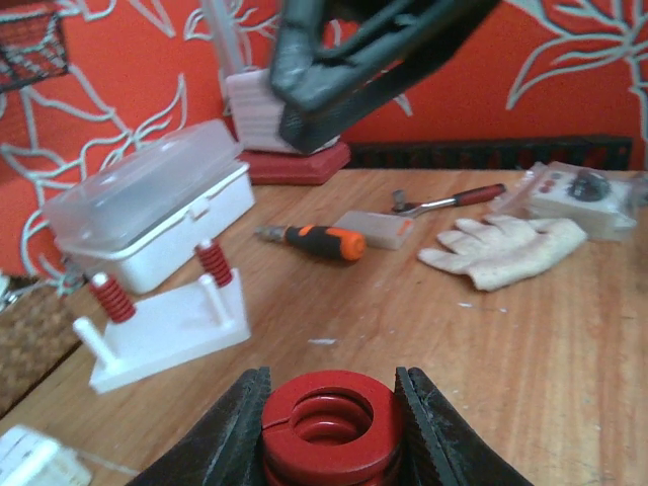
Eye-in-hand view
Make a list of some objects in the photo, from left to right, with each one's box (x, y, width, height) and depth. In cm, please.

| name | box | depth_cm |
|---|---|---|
| white plastic storage box | [43, 119, 211, 175] | 48.9 |
| small clear plastic box | [43, 119, 198, 133] | 46.7 |
| white plastic device | [74, 268, 177, 126] | 42.1 |
| red coiled spring | [90, 273, 46, 50] | 43.5 |
| red coiled spring | [195, 240, 38, 48] | 44.4 |
| orange black screwdriver | [255, 226, 112, 35] | 46.9 |
| white plastic device | [333, 211, 81, 39] | 48.5 |
| ratchet wrench | [392, 183, 114, 35] | 52.8 |
| white glove | [418, 215, 169, 76] | 40.5 |
| clear plastic bag | [490, 162, 157, 78] | 39.4 |
| white plastic device | [528, 168, 109, 72] | 39.2 |

